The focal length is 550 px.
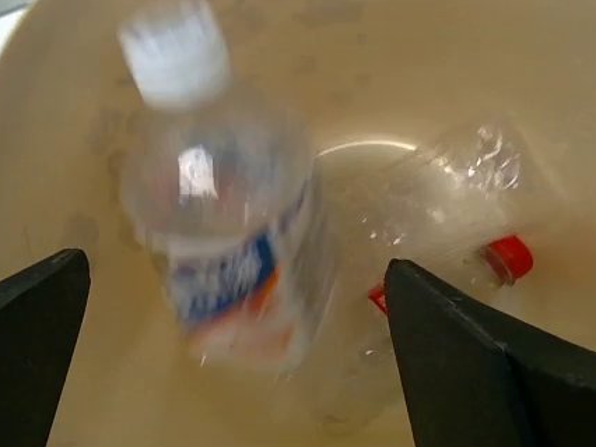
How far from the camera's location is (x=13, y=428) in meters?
0.10

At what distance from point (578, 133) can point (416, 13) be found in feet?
0.27

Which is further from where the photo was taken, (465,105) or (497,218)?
(497,218)

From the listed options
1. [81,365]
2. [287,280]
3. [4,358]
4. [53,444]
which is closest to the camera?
[4,358]

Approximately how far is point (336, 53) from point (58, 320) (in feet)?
0.67

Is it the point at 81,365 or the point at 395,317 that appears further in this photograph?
the point at 81,365

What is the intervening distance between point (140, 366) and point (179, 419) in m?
0.03

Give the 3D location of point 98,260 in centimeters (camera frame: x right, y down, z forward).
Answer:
(-8.5, 1.6, 23.0)

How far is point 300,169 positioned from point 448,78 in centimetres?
10.0

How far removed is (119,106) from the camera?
223 mm

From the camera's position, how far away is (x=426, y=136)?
363 millimetres

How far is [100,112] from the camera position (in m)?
0.22

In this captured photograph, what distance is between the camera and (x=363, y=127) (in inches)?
14.56

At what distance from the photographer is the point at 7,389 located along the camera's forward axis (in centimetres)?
10.2

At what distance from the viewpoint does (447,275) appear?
0.36 m

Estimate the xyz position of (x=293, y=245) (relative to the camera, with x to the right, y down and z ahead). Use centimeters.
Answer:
(-0.2, 0.9, 22.3)

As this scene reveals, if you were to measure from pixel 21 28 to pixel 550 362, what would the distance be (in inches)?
7.06

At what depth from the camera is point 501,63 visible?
0.24 m

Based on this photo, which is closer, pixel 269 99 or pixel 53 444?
pixel 53 444

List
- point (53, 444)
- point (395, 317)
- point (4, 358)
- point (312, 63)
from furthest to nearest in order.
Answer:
point (312, 63) > point (53, 444) > point (395, 317) > point (4, 358)

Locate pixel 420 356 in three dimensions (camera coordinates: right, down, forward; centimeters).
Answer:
(2.6, 2.8, 12.0)

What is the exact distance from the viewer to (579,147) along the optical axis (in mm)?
232

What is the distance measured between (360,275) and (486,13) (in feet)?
0.64
